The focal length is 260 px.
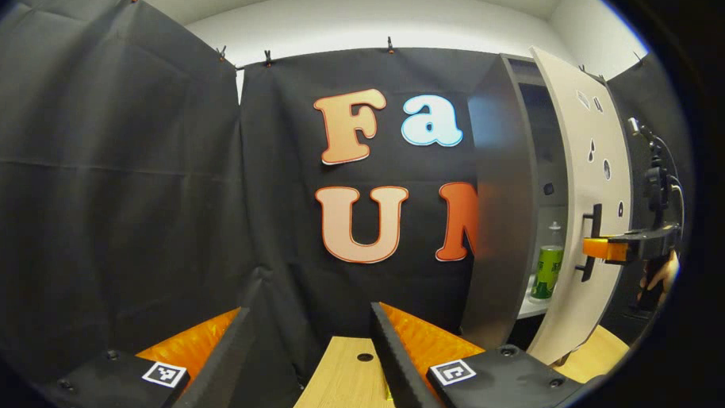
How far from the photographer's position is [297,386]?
1003mm

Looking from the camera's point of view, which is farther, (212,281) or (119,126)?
(212,281)

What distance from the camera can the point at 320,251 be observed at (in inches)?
38.10

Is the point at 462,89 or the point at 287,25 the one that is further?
the point at 287,25

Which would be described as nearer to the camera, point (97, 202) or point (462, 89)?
point (97, 202)

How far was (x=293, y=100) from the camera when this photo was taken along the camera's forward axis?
98.0 cm

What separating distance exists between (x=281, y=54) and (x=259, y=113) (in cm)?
42.8

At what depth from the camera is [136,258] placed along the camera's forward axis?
39.0 centimetres

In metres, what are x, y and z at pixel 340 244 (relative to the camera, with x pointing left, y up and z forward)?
(0.078, -0.174, 0.939)

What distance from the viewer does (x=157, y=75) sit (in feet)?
1.490

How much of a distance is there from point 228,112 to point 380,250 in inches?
33.27

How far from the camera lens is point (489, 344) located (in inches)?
19.70

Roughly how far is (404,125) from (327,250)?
624 millimetres

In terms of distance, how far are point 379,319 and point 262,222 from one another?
0.869m

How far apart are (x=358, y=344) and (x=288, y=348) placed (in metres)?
0.359

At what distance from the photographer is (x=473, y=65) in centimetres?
93.1

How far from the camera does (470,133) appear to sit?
0.906 m

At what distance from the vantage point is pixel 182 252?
0.545 metres

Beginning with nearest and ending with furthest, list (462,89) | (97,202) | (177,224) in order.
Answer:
(97,202) → (177,224) → (462,89)

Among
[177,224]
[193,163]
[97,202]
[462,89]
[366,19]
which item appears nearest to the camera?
[97,202]

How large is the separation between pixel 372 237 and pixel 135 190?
2.557 ft

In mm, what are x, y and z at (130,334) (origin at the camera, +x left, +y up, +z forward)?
(489, -355, 310)

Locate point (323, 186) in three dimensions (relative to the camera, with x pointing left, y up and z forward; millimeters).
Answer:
(150, 74, 963)
